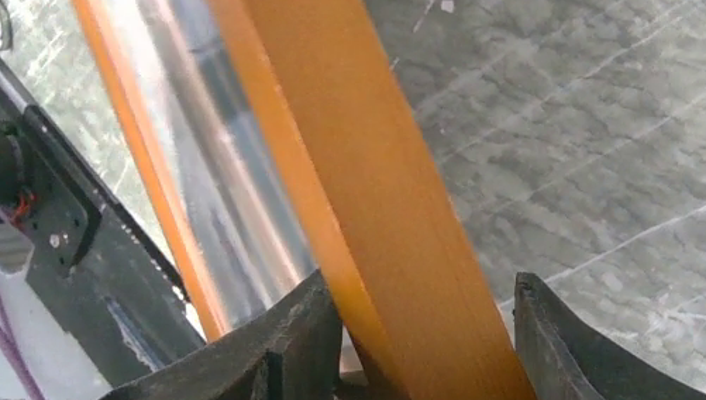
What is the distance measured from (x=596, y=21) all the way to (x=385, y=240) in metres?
0.18

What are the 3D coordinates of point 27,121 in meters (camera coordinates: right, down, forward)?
(-0.250, -0.061, 0.524)

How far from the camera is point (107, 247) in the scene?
487 mm

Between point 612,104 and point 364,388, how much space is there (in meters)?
0.18

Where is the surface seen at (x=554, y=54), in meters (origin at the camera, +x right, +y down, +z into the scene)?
(0.090, -0.066, 0.264)

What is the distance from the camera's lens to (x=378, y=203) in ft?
0.40

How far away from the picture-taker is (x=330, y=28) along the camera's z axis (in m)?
0.13

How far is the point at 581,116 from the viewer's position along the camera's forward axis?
0.26 metres

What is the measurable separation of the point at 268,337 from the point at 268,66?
2.13 inches

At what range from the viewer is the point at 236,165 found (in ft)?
0.60

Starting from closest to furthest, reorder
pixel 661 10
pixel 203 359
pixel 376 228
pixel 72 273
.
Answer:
pixel 203 359 < pixel 376 228 < pixel 661 10 < pixel 72 273

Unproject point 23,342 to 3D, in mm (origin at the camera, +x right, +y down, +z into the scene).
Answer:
(-277, 123, 573)

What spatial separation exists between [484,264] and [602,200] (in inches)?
2.69

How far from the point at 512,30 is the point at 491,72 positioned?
0.071 feet

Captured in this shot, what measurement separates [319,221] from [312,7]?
0.04 m

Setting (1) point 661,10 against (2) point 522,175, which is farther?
(2) point 522,175

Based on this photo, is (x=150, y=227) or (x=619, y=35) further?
(x=150, y=227)

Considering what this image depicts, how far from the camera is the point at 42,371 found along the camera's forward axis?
0.56 meters

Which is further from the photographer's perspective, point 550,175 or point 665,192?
point 550,175

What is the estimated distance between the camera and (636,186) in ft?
0.81

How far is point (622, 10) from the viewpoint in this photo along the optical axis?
0.24m

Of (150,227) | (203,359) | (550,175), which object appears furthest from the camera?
(150,227)

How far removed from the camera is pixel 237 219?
0.19m
